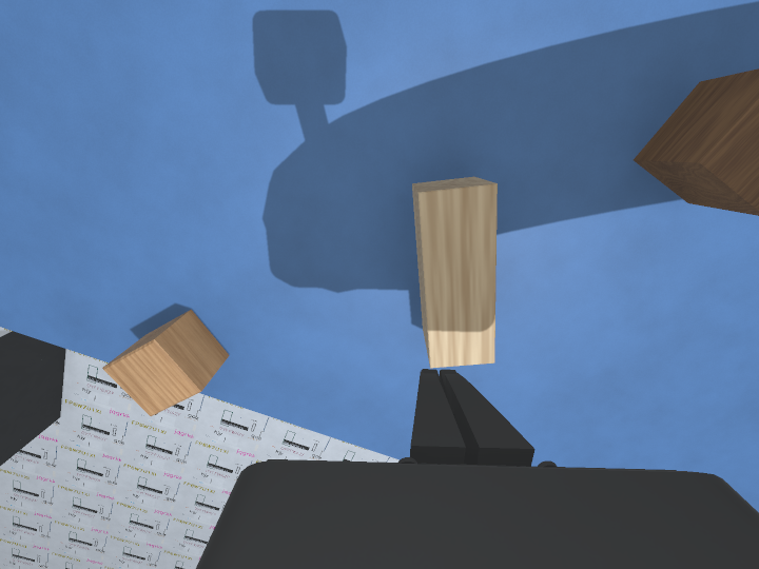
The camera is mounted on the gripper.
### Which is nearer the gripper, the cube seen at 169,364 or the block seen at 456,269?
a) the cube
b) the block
b)

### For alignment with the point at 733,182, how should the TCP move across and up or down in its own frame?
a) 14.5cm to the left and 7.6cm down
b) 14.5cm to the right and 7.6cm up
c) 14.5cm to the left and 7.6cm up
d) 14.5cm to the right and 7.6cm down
b)

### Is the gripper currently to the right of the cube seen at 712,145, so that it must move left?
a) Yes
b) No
b)

